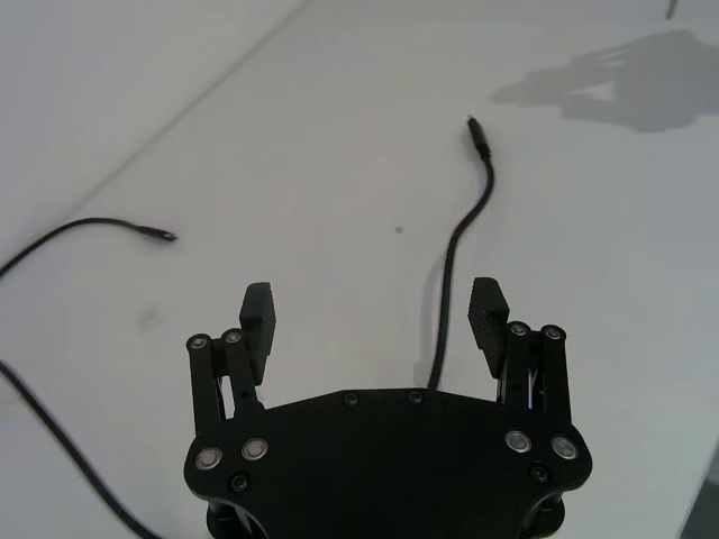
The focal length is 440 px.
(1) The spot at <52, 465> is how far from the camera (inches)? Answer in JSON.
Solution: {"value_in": 10.9}
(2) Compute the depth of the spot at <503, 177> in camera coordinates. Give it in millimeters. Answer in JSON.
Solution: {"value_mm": 291}
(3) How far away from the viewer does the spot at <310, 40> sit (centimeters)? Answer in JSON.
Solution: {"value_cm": 50.3}
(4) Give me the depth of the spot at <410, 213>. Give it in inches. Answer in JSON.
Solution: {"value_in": 11.9}
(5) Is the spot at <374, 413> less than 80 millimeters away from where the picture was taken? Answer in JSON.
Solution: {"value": false}
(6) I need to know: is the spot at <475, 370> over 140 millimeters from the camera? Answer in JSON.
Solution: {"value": true}
